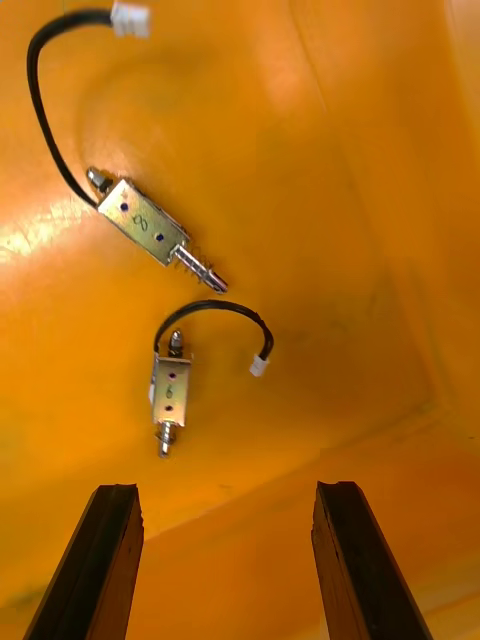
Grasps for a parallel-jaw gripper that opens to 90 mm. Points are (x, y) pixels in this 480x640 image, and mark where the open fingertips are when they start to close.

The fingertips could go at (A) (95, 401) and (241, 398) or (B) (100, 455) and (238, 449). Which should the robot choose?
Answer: A

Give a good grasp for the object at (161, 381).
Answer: [[124, 402], [211, 408]]

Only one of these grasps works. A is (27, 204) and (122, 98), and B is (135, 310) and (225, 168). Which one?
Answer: B

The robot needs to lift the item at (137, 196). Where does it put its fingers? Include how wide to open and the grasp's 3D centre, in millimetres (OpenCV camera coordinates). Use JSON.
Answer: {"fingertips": [[142, 276], [204, 201]], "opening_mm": 36, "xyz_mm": [-21, -26, 145]}

